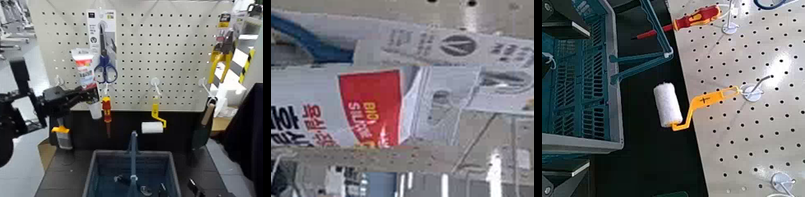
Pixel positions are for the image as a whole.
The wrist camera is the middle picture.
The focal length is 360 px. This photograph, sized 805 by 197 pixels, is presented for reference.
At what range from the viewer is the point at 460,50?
185 millimetres

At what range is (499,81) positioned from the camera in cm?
20.6

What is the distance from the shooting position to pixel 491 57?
0.187 meters

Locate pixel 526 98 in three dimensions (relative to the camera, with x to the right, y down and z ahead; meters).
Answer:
(0.073, 0.000, 0.222)

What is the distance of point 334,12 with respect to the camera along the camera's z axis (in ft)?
0.918

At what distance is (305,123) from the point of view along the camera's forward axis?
0.092 metres

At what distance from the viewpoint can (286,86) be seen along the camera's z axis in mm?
91

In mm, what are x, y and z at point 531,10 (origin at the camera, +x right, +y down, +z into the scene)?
(92, -64, 274)

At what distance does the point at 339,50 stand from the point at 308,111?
0.344ft

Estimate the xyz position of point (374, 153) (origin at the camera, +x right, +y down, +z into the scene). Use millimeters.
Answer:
(-41, 78, 508)

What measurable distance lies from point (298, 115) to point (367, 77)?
2.2cm

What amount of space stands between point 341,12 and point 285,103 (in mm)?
201

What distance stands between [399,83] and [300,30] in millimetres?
106

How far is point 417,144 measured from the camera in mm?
476

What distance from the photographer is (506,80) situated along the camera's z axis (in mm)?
205

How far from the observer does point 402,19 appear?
28.4cm
